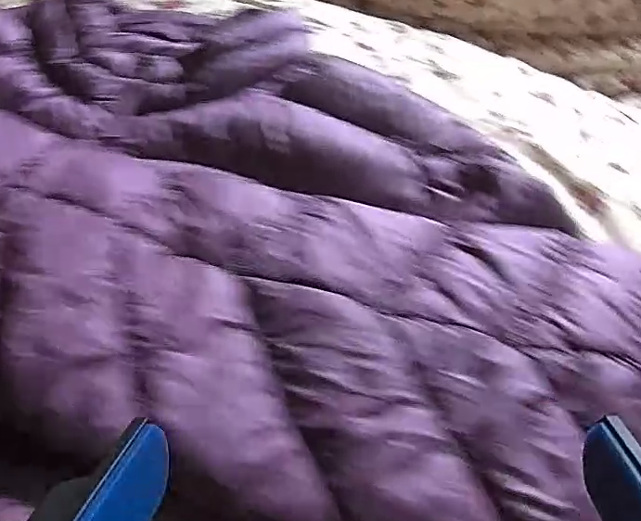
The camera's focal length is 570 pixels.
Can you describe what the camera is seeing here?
A shiny, quilted purple item that looks like a puffer jacket fills most of the view. It lies on a pale fabric with a scattered dark pattern, and there is a brownish surface in the top right corner. Two blue-tipped gripper fingers show at the bottom corners.
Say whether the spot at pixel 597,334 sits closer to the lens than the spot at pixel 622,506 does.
no
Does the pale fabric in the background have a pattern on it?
Yes, it does.
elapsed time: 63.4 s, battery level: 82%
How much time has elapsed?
The elapsed time is 63.4 s.
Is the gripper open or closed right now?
The gripper is open.
